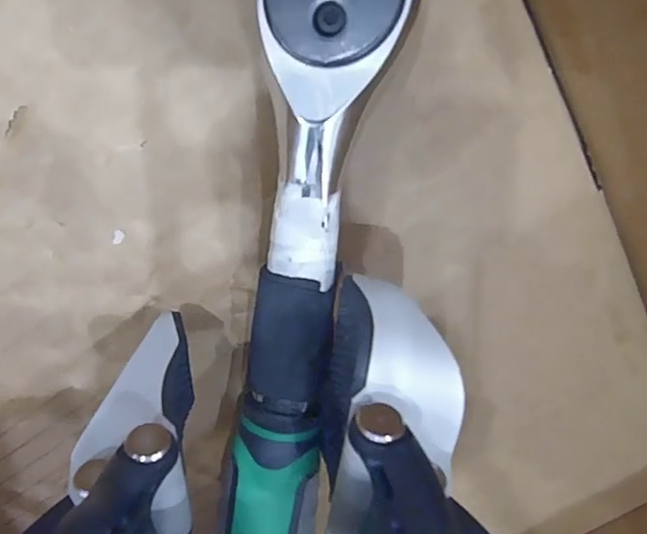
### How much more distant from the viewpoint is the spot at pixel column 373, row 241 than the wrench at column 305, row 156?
26 millimeters.

